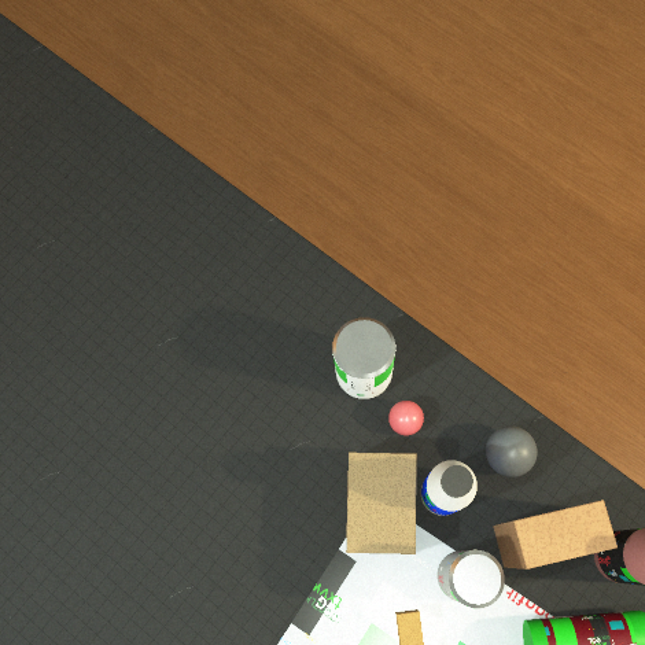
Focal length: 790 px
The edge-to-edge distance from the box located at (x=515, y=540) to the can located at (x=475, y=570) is 0.9 in.
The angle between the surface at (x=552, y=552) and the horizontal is 0 deg.
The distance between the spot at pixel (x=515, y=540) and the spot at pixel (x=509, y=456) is 4.2 in.
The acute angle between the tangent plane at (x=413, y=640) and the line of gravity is 90 deg.
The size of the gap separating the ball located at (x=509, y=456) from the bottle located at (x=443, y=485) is 1.3 in.
